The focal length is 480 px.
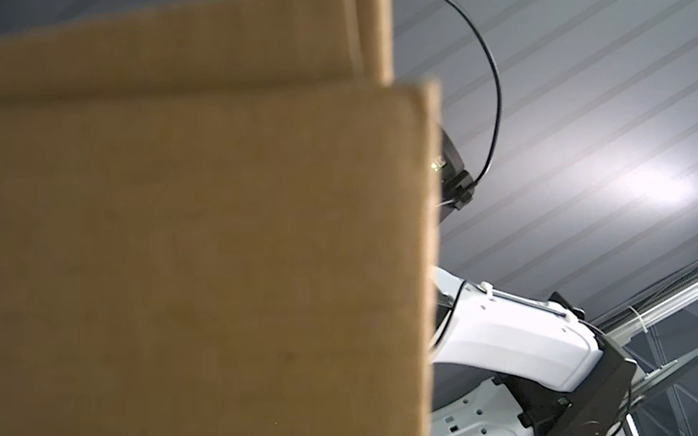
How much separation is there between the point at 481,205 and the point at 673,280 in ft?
1.183

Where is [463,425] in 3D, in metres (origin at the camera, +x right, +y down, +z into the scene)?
(0.107, 0.187, 0.465)

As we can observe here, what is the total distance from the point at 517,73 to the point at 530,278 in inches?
11.49

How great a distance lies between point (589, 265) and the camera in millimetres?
797

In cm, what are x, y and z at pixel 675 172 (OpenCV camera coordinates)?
(49.0, -6.1, 78.5)

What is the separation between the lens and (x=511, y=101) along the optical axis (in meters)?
0.719

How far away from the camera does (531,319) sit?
0.408 m

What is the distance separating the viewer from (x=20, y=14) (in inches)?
23.30

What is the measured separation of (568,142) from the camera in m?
0.744

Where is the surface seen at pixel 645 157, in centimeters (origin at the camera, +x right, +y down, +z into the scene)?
(43.8, -8.2, 77.0)

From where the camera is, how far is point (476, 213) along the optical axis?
2.437ft

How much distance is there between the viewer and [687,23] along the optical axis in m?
0.736

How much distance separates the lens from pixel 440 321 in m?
0.353

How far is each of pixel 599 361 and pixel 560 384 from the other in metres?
0.037

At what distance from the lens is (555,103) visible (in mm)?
728
